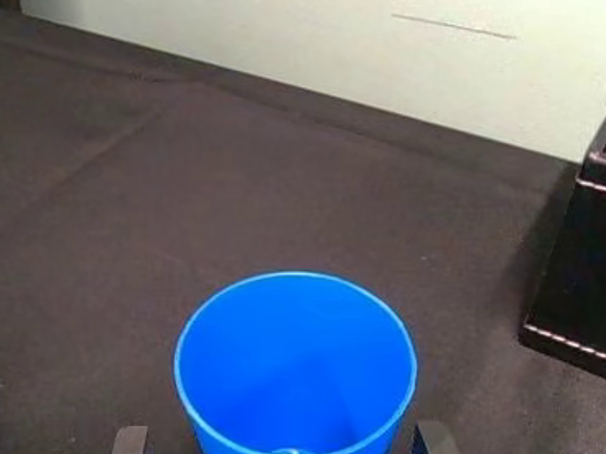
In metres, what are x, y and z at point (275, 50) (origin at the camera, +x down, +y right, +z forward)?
(-0.211, -0.034, 0.777)

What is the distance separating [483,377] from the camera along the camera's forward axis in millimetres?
269

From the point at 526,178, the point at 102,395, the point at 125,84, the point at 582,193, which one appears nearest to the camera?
the point at 582,193

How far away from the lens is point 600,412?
258 millimetres

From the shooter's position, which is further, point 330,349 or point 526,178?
point 526,178

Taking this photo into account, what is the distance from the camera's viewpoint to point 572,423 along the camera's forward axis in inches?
10.00

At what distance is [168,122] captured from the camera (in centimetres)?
41.8

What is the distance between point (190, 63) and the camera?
1.583 feet

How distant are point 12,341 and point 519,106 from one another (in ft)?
1.776

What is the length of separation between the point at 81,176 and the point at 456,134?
228 mm

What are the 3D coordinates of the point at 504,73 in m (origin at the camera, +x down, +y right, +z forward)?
(-0.149, 0.193, 0.650)

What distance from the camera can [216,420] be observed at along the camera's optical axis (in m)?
0.202

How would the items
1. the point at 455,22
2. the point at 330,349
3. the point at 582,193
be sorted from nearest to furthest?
the point at 330,349 → the point at 582,193 → the point at 455,22

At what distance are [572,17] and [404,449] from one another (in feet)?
1.581

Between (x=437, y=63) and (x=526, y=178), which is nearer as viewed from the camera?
(x=526, y=178)

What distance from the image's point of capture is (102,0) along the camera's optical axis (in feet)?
2.897

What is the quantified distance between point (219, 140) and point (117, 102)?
0.090 meters

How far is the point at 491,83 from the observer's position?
663mm

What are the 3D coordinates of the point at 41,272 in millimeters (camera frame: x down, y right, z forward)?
(22, -129, 310)

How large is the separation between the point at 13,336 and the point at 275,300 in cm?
14.7

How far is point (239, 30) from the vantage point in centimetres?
78.8

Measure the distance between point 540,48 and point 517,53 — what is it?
21 mm

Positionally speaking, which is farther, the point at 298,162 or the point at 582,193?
the point at 298,162
